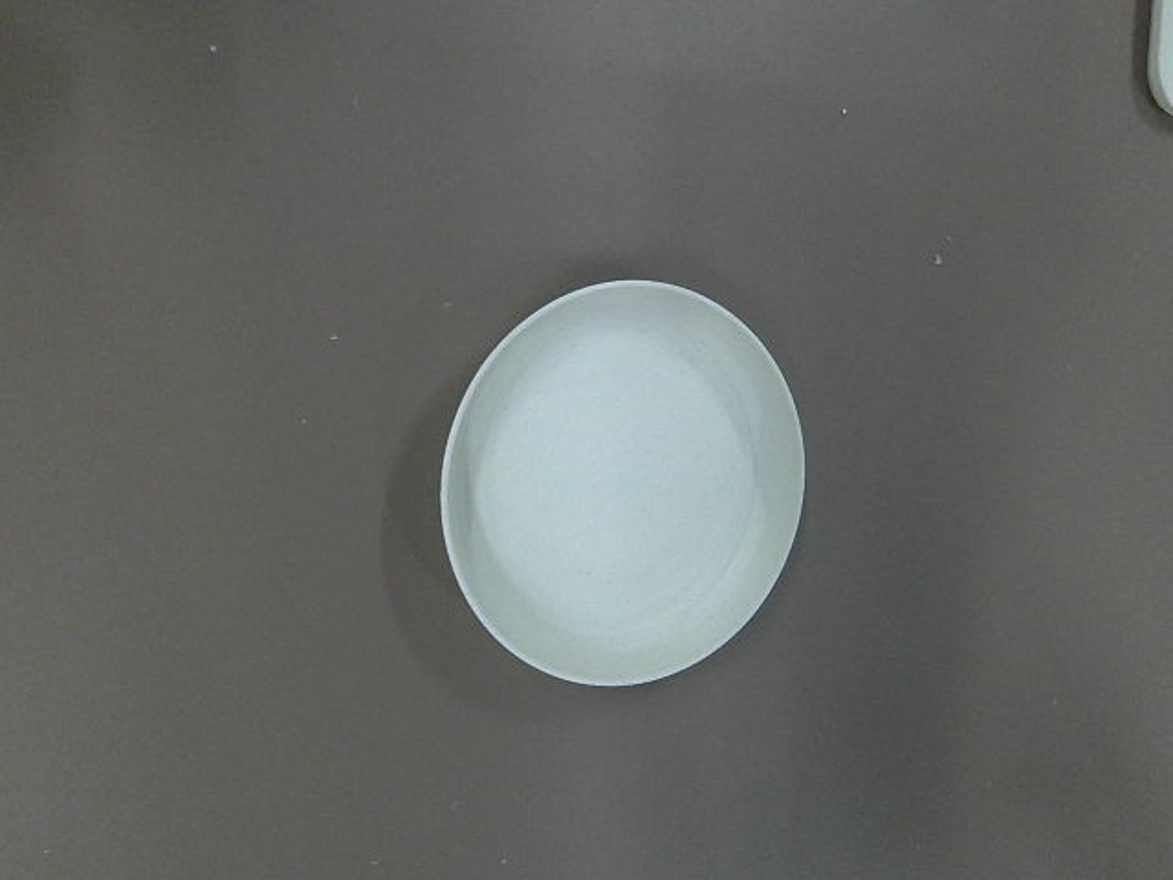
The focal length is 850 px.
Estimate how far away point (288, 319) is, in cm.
37.1
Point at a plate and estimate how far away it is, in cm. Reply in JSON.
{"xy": [622, 481], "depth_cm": 44.2}
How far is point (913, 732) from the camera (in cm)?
54.0
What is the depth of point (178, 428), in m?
0.356
